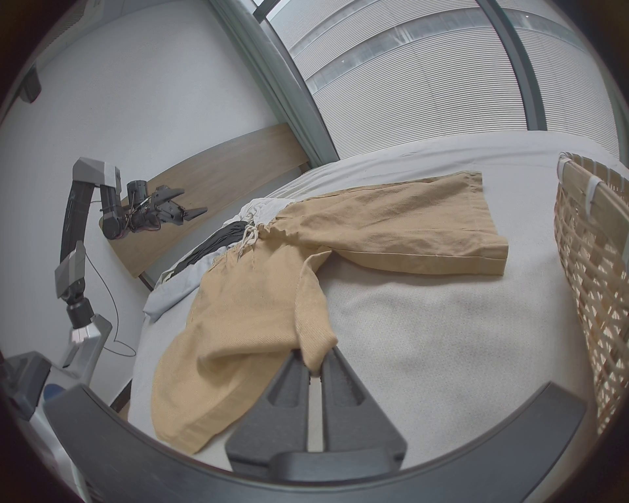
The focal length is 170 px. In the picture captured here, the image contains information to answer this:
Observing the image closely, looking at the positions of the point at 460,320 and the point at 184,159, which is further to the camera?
the point at 184,159

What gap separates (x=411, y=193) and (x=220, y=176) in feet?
3.58

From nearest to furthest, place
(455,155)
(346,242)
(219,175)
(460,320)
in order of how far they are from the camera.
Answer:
(460,320)
(346,242)
(455,155)
(219,175)

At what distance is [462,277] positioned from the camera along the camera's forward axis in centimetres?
10.7

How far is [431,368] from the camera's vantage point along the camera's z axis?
78mm

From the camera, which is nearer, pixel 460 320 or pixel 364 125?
pixel 460 320

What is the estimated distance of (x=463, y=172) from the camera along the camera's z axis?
0.21m

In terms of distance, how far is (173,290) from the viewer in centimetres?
39.0

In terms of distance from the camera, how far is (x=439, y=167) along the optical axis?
0.30 meters

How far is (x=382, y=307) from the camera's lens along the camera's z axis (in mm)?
132

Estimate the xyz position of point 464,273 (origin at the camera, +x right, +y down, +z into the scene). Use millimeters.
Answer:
(119, 17, 108)

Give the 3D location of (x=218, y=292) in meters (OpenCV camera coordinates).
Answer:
(-0.175, 0.074, 0.280)

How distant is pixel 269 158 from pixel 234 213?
48.3cm

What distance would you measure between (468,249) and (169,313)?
1.829 ft

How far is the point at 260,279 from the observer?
19.3 cm

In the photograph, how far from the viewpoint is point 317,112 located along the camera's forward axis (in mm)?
1089

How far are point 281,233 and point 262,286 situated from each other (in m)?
0.12

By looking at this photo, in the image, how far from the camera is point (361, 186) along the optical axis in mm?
378

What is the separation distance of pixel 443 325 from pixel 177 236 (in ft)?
3.66

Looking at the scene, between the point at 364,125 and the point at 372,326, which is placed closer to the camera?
the point at 372,326

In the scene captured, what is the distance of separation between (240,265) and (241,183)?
2.949 ft

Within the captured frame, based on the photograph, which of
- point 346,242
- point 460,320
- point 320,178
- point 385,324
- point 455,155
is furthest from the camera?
point 320,178

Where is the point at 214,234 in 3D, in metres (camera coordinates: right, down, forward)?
(-0.383, -0.066, 0.587)
